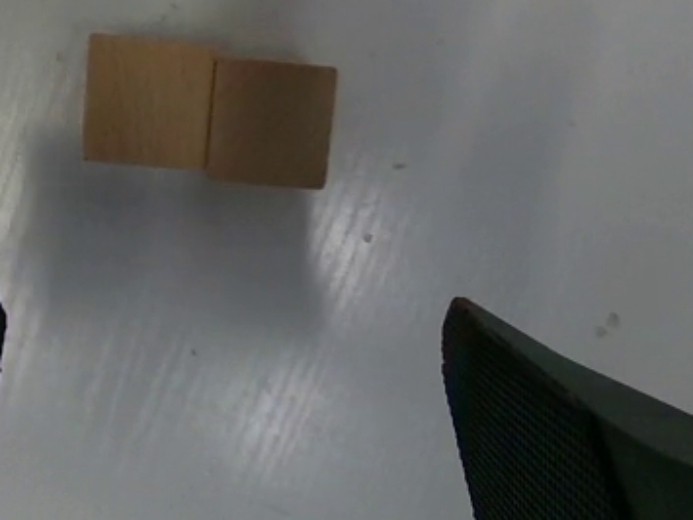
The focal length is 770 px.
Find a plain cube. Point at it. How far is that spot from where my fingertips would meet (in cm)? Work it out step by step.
Where the fingertips would meet: at (218, 313), depth ≈ 14.9 cm
Plain cube: at (149, 88), depth ≈ 18.0 cm
Ahead = object depth - fingertip depth = 18.0 - 14.9 = 3.1 cm
Right of the fingertips ≈ -1.8 cm
Down from the fingertips ≈ -4.9 cm
Distance = sqrt(ahead^2 + right^2 + down^2) = sqrt(3.1^2 + (-1.8)^2 + (-4.9)^2) = 6.1 cm
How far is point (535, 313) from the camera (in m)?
0.230
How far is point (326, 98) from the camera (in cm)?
18.4
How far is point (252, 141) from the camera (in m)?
0.184
